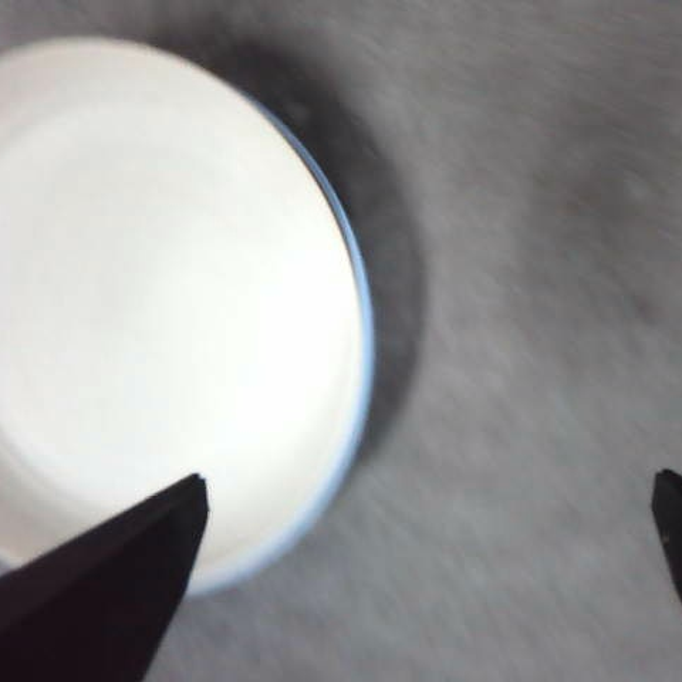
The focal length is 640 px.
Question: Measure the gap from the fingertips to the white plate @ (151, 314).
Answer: ~17.3 cm.

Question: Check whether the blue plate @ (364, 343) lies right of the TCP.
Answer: Nope.

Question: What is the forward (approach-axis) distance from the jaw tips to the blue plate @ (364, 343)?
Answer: ~10.1 cm.

